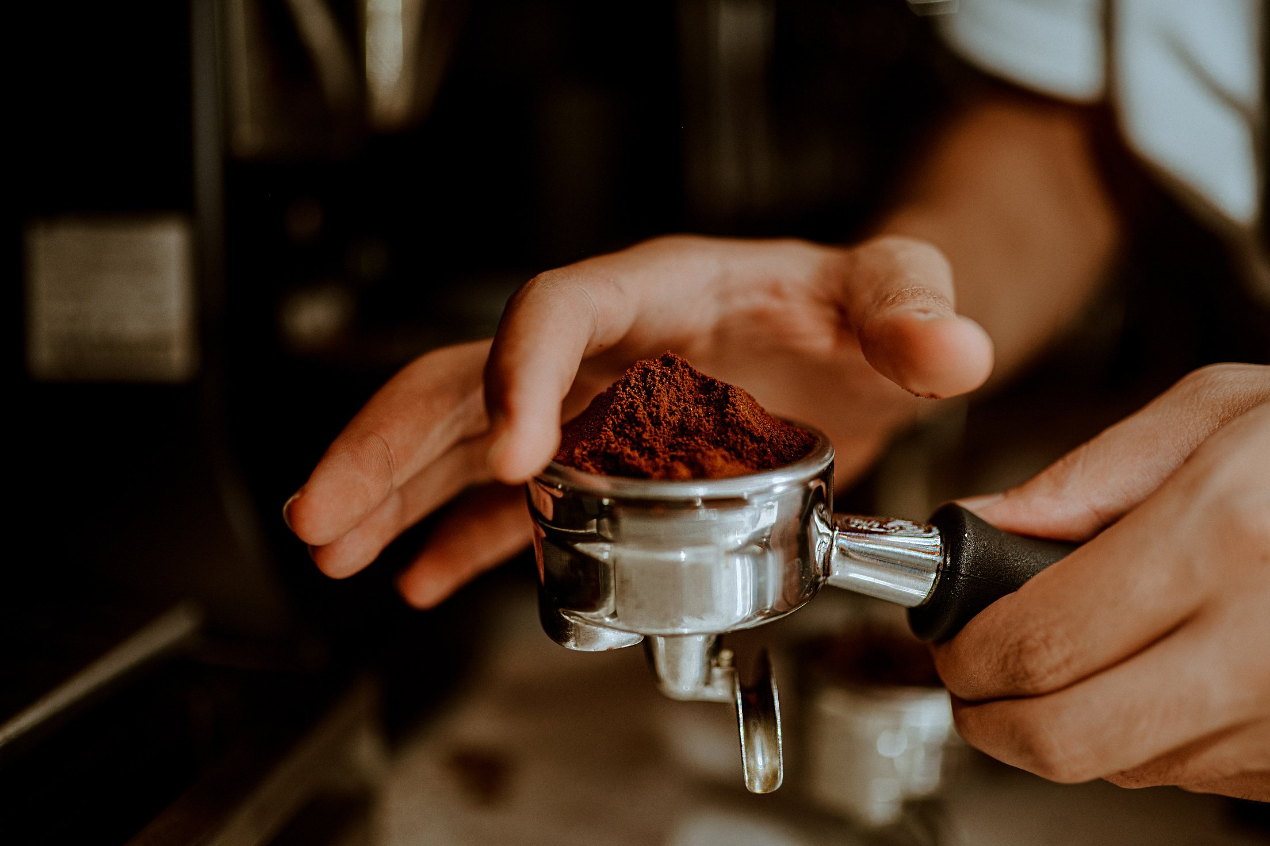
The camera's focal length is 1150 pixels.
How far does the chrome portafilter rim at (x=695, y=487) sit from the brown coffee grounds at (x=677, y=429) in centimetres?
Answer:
2.7
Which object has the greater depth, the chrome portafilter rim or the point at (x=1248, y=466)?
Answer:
point at (x=1248, y=466)
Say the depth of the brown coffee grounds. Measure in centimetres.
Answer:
28.0
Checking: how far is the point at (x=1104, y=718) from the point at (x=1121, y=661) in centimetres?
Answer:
1.6
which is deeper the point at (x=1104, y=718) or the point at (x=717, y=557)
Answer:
point at (x=1104, y=718)
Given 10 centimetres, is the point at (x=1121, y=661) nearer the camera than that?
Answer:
No
